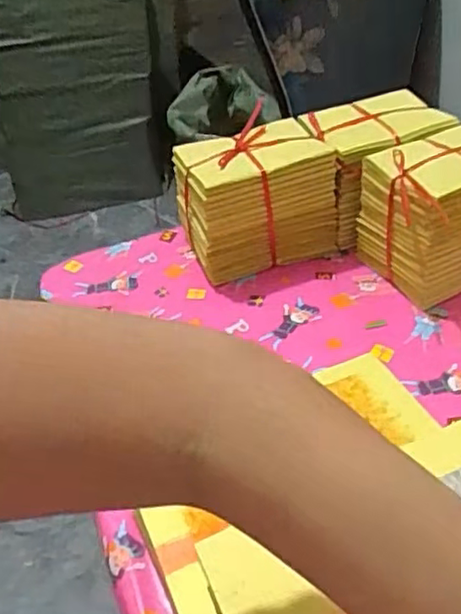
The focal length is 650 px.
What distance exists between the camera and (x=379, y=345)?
63.8 centimetres

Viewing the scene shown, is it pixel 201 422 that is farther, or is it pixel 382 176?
pixel 382 176

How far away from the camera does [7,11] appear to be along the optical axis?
6.920 ft

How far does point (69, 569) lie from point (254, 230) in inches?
35.65

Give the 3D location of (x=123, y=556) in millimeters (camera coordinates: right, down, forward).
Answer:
(-80, 188, 504)

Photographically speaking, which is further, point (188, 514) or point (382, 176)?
point (382, 176)

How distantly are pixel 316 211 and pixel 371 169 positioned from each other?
78 mm

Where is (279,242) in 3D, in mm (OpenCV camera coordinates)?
(57, -74, 736)

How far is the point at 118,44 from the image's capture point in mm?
2039

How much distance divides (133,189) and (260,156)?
5.455 feet

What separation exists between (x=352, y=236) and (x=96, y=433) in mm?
609

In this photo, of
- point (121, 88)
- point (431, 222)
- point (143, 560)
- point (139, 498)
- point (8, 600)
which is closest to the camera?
point (139, 498)

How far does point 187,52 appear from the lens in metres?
2.463

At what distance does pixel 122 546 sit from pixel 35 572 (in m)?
0.930

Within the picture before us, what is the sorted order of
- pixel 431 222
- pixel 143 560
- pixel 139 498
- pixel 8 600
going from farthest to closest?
pixel 8 600 > pixel 431 222 > pixel 143 560 > pixel 139 498

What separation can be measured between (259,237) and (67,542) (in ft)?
2.953

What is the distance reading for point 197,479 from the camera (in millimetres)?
199

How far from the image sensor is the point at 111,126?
2151 mm

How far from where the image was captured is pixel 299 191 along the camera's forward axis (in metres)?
0.708

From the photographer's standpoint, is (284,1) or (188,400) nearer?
(188,400)

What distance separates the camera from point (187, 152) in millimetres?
735

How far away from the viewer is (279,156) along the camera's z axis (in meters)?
0.718

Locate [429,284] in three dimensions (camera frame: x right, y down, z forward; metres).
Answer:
(0.207, -0.023, 0.666)
